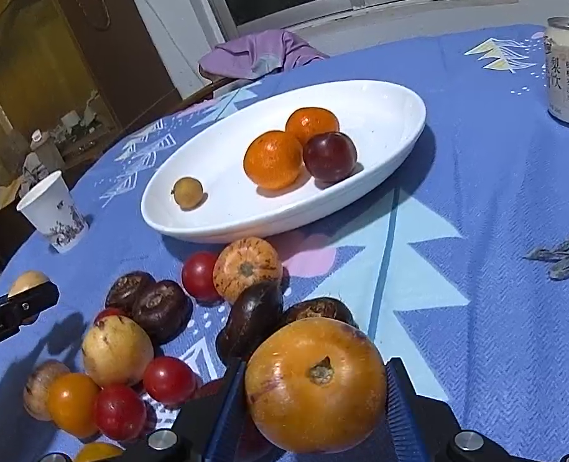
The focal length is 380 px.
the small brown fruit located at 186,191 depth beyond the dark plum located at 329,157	7 cm.
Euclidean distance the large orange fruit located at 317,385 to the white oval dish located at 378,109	31 cm.
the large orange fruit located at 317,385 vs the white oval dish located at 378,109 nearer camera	The large orange fruit.
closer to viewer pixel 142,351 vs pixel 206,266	Pixel 142,351.
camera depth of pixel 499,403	12 cm.
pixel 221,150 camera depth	41 cm.
